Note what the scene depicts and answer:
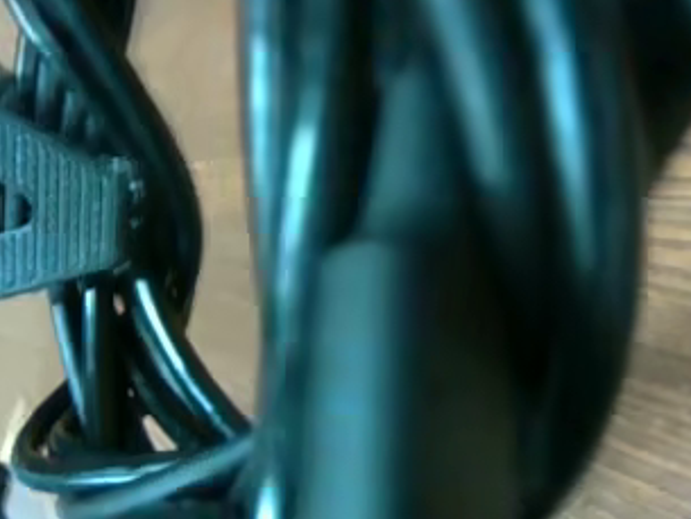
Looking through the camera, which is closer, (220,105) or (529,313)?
(529,313)

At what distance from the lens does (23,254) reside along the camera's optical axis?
0.387 ft

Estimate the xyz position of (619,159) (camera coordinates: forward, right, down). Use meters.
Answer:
(0.075, 0.028, -0.010)

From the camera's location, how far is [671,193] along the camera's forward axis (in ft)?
0.80

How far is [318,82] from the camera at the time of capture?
78 mm

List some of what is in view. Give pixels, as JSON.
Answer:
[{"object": "cables", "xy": [121, 363]}]

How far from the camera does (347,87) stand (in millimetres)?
78

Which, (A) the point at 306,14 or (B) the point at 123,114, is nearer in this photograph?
(A) the point at 306,14

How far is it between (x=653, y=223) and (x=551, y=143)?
0.620 feet

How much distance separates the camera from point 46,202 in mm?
116

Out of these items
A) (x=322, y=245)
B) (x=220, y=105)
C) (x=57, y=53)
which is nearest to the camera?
(x=322, y=245)

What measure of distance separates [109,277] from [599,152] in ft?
0.27

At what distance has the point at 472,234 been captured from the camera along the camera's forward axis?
0.244 ft

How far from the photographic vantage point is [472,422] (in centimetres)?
6.5

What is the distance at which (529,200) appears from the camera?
0.245ft

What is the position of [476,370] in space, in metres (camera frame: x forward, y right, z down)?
(0.068, 0.012, 0.010)

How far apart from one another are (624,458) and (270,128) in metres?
0.20
